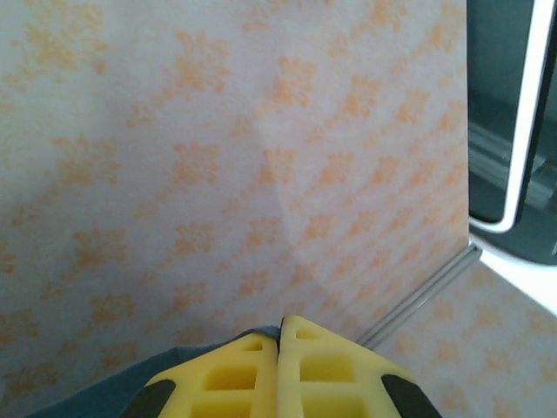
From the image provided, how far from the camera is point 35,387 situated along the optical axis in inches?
15.60

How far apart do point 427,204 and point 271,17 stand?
0.455 m

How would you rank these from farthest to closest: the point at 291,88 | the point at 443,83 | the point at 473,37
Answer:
the point at 473,37, the point at 443,83, the point at 291,88

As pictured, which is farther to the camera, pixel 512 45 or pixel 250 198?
pixel 512 45

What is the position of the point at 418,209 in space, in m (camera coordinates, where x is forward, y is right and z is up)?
(0.605, 0.255, 0.001)

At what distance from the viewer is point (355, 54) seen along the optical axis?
0.347 metres

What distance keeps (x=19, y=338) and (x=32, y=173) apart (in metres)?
0.193

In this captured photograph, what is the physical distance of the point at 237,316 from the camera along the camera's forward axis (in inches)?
20.59

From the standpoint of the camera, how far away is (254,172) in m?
0.373

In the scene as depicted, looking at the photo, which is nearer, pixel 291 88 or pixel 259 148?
pixel 291 88

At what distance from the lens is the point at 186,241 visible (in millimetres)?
383

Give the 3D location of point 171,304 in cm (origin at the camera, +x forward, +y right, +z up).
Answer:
(43.2, -13.1, -12.0)

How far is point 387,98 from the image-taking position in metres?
0.406

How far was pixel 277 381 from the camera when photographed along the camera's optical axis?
64mm

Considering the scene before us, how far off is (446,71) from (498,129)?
2.766m

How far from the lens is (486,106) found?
110.83 inches

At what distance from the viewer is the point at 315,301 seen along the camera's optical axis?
2.042 ft

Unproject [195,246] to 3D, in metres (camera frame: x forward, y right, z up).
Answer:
(0.393, -0.091, -0.042)

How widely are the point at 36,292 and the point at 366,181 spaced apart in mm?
410

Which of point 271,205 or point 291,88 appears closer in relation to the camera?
point 291,88

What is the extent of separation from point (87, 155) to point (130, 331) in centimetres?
24.6

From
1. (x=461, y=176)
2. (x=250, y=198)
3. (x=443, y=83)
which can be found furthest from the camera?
(x=461, y=176)

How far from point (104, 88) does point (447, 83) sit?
0.404 meters
